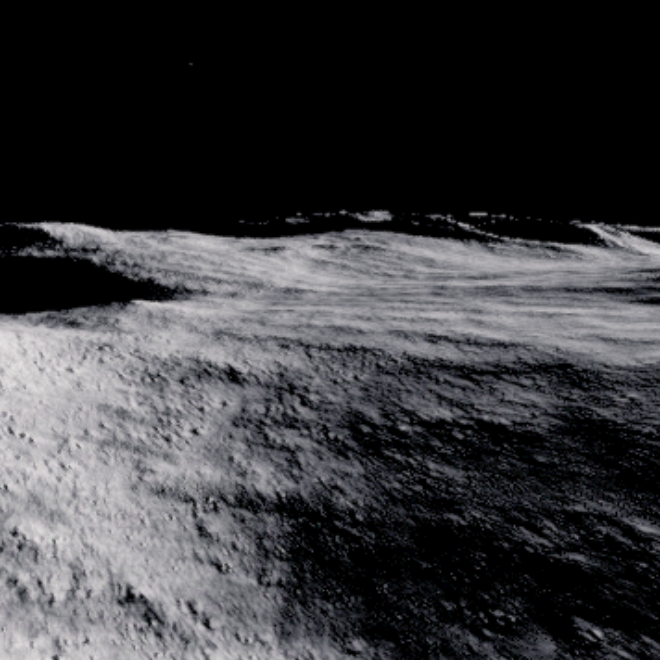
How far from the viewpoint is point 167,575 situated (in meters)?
37.9

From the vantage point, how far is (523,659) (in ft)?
103

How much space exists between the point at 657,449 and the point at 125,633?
44.6 metres

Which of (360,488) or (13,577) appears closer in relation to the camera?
(13,577)

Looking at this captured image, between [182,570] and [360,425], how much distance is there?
2649 cm

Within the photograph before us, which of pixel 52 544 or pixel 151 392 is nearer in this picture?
pixel 52 544

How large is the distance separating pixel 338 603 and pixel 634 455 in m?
30.1

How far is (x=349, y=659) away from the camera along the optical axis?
3274 centimetres

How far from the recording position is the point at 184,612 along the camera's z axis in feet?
116

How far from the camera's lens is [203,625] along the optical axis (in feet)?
114

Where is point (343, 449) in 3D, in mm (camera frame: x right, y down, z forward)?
(1294, 11480, 55956)

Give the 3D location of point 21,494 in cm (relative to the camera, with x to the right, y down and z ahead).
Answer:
(-2219, 1194, 4223)

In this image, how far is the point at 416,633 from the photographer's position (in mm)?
34240

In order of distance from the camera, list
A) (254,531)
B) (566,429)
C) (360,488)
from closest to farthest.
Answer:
(254,531) < (360,488) < (566,429)

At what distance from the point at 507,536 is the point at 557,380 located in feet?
112

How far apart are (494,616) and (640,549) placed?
1203 centimetres

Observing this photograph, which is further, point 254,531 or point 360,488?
point 360,488

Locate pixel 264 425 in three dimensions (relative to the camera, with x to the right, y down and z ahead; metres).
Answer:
(-6.72, 9.94, 60.27)

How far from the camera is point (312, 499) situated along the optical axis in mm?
47934

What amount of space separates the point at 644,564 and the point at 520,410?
86.6 ft

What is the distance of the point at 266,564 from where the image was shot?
133 ft

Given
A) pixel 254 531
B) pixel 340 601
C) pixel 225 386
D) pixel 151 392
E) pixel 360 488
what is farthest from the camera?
pixel 225 386

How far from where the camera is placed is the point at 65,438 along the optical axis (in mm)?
51541
